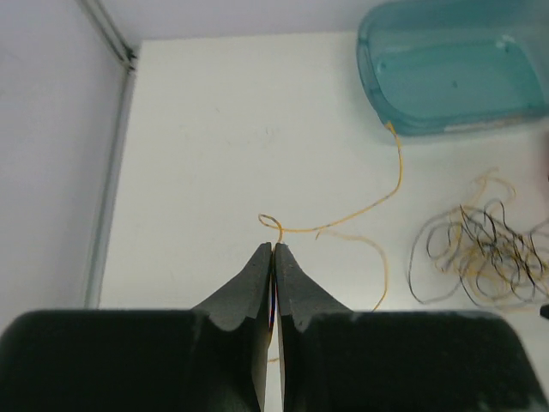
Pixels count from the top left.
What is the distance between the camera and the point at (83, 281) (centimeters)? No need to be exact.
Around 57 cm.
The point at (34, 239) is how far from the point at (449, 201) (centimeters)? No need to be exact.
They're about 64 cm apart.
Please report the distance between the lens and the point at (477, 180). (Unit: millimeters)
Depth: 557 mm.
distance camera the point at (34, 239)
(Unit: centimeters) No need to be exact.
I'd say 48 cm.
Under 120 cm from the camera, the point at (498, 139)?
yep
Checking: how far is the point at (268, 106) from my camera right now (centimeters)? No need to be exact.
About 63 cm from the camera.
